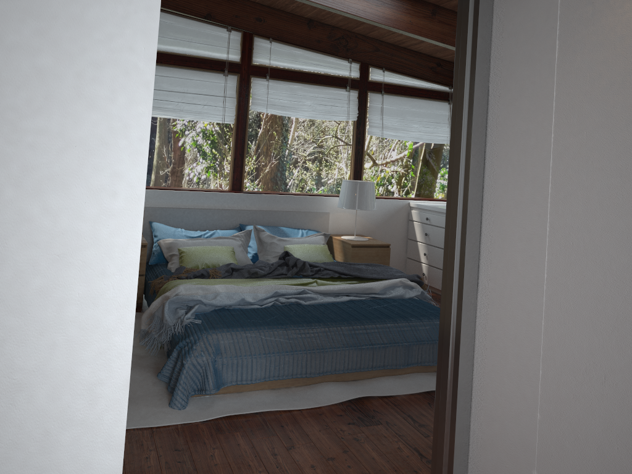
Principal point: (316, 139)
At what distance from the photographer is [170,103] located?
5.17 m

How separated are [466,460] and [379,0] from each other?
3.73 metres

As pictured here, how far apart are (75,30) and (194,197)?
476 centimetres

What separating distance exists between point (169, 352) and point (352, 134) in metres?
3.37

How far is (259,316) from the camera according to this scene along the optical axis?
3297mm

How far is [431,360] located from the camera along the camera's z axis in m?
3.30

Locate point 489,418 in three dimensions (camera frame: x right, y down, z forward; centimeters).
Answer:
(45, 72, 139)

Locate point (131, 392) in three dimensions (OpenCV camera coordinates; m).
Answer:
(-0.95, 1.30, 2.77)

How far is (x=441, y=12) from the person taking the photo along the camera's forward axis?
481 cm

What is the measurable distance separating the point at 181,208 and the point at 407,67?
3.04 meters

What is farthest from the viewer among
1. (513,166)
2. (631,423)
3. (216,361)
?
(216,361)

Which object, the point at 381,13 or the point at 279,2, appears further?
the point at 279,2

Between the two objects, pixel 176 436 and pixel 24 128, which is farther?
pixel 176 436

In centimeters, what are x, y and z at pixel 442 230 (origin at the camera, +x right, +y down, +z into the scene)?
(129, 93, 550)

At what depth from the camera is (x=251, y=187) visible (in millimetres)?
5524

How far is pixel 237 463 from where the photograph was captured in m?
2.23

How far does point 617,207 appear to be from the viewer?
1106 mm

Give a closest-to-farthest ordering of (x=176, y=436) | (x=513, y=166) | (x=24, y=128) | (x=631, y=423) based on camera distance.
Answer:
(x=24, y=128) < (x=631, y=423) < (x=513, y=166) < (x=176, y=436)

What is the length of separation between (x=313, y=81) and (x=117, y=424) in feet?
17.5

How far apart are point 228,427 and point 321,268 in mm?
1751

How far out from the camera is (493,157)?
145 cm

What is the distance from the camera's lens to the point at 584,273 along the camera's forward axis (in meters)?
1.17
